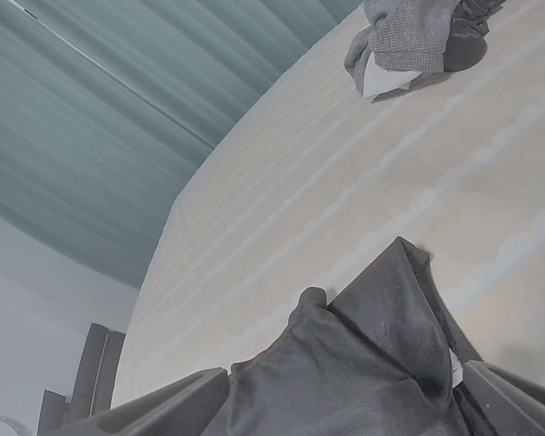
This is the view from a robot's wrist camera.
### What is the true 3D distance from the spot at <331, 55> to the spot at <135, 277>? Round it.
Approximately 2.36 m.

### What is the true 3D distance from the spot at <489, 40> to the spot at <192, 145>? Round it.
Approximately 1.58 m.

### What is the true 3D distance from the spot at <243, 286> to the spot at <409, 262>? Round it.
Approximately 0.23 m.

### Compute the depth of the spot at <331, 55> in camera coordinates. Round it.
Around 0.65 m.

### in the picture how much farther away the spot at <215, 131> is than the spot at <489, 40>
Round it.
Something like 1.33 m.

